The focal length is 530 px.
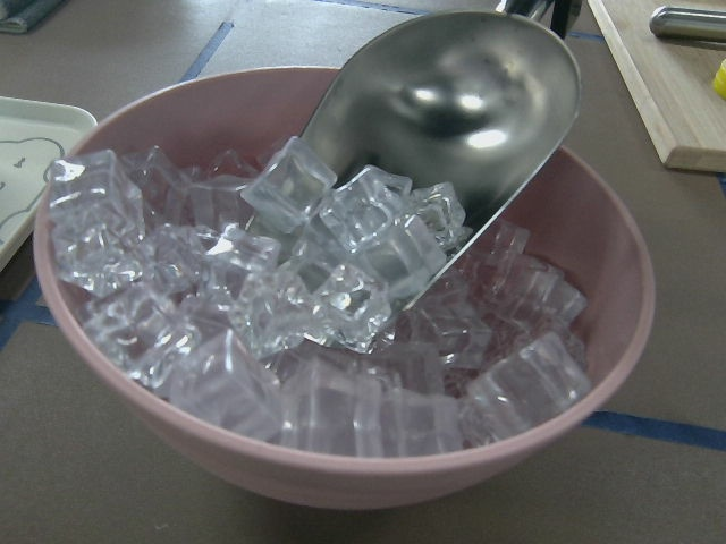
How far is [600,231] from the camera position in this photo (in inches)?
7.97

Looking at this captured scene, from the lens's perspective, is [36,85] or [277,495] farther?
[36,85]

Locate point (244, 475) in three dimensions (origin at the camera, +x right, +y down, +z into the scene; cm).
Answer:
(-3.2, 5.4, 14.2)

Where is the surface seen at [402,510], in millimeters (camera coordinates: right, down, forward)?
(15, 94, 211)

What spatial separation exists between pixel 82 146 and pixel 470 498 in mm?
201

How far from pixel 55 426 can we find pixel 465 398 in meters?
0.17

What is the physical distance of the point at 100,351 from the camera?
142mm

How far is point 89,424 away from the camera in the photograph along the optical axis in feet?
0.74

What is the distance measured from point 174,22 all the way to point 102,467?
1.294ft

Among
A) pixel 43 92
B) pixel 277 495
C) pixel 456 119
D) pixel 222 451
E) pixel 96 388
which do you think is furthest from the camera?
pixel 43 92

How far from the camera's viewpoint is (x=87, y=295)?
6.36 inches

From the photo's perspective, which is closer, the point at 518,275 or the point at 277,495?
the point at 277,495

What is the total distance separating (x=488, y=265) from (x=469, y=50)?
0.292ft

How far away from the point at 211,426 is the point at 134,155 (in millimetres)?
125

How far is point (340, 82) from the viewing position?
223 mm

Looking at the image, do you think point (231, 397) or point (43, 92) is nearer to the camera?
point (231, 397)

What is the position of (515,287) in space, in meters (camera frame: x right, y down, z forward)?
(0.063, 0.005, 0.217)

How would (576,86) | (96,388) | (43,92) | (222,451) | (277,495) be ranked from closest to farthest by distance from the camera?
(222,451) → (277,495) → (576,86) → (96,388) → (43,92)

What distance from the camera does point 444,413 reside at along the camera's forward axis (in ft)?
0.52

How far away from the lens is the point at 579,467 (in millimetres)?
228

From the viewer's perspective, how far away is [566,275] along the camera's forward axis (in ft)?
0.70

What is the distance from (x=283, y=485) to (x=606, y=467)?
0.16 m

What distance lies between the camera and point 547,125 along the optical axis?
195mm
